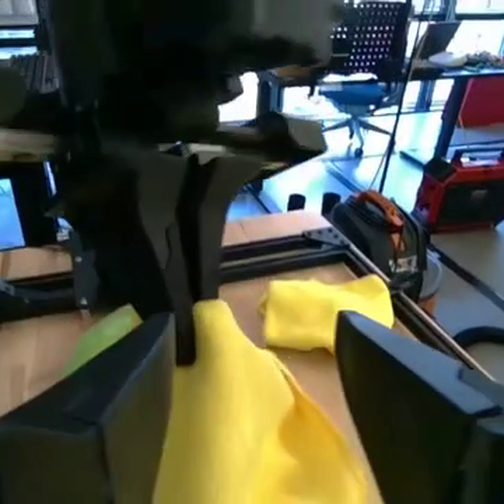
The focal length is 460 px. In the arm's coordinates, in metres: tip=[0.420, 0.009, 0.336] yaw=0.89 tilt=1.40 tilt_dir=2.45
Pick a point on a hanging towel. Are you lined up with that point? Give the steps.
Hanging towel: pixel (244, 412)
Going straight down, the gripper lands at: (251, 480)
Offset right in the picture ~ -0.002 m
Offset up in the picture ~ 0.018 m
Picture right, in the arm's axes = (cos(yaw), sin(yaw)) = (cos(0.89), sin(0.89)) = (0.629, 0.777)
Picture up, in the arm's axes = (-sin(yaw), cos(yaw)) = (-0.777, 0.629)
Move = offset right * picture right + offset up * picture up = -0.002 * (0.629, 0.777) + 0.018 * (-0.777, 0.629) = (-0.015, 0.010) m
New position = tip + move = (0.420, 0.009) + (-0.015, 0.010) = (0.405, 0.019) m
Distance to move = sqrt((-0.015)**2 + 0.010**2) = 0.018 m
Lined up (within 0.02 m)? 0.018 < 0.02, so yes
